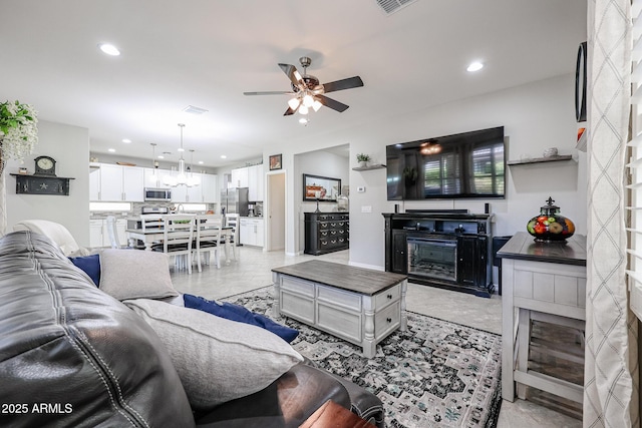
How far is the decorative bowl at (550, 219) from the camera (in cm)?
178.9
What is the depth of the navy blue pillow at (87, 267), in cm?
176.6
